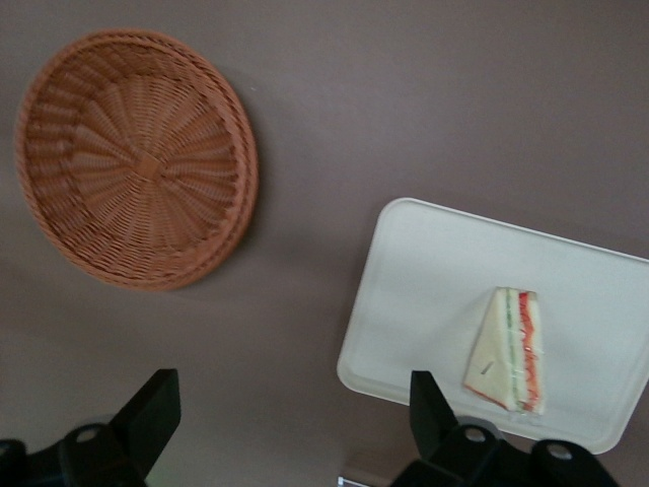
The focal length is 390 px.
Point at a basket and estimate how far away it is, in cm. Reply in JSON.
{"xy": [136, 152], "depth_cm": 48.5}
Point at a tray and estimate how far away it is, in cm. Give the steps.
Pixel: (438, 259)
Opposite edges: (481, 417), (530, 229)
Size in pixels = √((530 − 481)² + (417 − 229)²) = 194 px
Physical size ≈ 25.7 cm
Depth = focal length × physical size ÷ size in pixels = 390 × 25.7 ÷ 194 = 51.7 cm
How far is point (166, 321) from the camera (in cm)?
54.1
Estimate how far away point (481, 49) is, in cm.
43.9
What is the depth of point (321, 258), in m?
0.50
